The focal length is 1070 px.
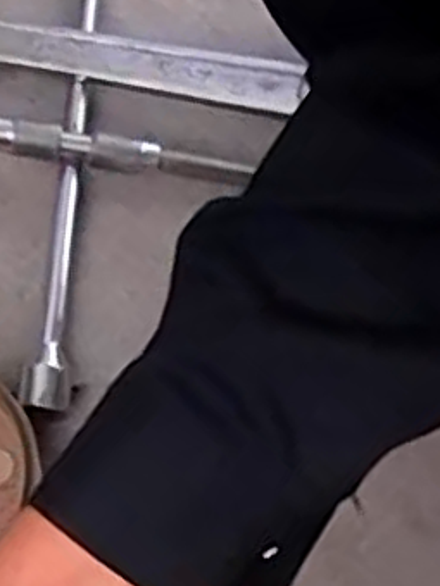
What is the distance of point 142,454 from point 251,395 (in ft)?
0.12

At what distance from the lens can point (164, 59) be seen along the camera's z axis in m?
0.69

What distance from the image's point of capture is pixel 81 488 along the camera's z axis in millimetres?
325

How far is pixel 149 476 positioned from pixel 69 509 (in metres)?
0.03

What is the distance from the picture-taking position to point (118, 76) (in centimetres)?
68.5

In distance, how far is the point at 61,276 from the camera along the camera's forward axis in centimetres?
63.7

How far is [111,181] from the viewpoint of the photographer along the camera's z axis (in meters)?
0.66

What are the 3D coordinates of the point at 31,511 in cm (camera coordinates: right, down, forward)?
(-5.7, 6.6, 32.4)

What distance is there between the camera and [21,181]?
68.2 centimetres

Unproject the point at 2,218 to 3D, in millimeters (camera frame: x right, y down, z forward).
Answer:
(-138, -48, 667)

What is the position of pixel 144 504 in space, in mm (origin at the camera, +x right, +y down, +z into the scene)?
(-23, 63, 320)

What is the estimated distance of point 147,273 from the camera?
0.66 metres

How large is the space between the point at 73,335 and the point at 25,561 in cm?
33.0

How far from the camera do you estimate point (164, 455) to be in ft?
1.06

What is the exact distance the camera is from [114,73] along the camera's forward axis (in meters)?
0.69
